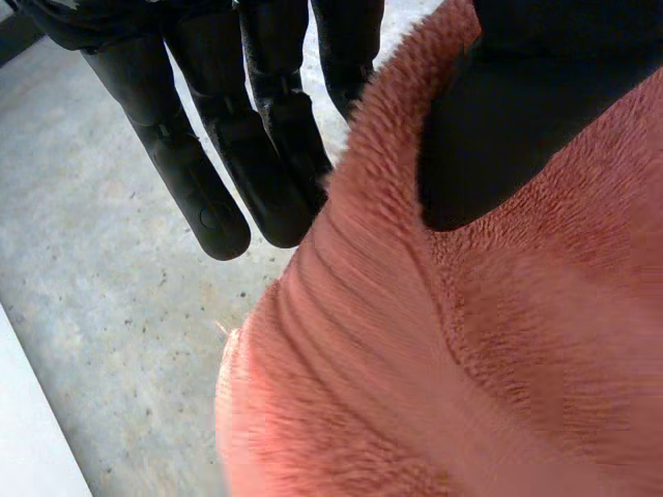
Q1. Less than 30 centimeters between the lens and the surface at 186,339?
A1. No

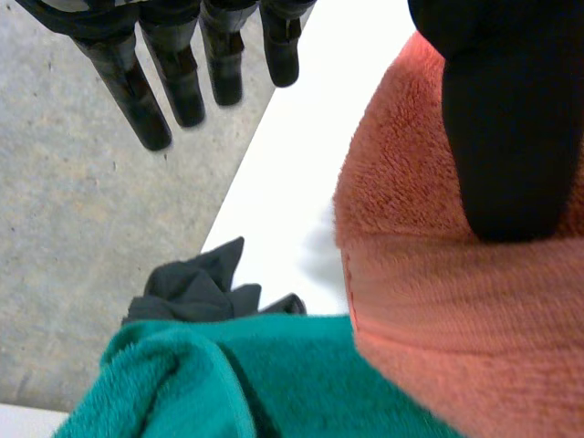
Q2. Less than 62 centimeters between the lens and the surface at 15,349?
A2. Yes

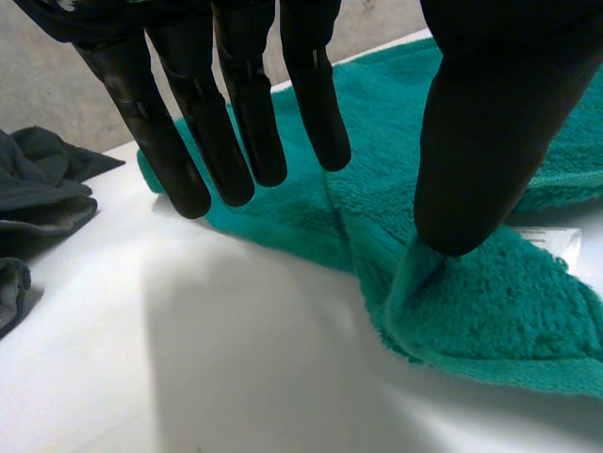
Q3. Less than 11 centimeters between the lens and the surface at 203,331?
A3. No

